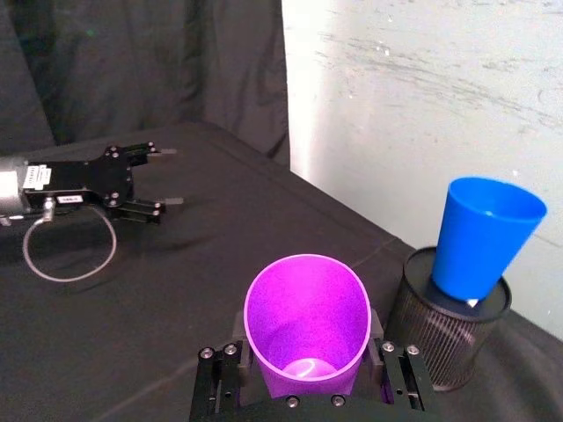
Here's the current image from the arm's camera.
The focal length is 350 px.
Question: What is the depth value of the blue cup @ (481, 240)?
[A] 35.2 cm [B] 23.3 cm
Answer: B

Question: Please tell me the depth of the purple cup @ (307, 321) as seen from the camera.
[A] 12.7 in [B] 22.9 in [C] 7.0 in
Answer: C

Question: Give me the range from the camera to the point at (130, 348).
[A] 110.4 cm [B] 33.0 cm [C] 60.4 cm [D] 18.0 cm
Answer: B

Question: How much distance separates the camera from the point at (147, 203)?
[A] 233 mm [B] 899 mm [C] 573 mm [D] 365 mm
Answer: D

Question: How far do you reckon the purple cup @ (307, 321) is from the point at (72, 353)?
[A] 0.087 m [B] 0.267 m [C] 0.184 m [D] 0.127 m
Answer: B

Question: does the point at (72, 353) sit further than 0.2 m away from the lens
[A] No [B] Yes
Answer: B

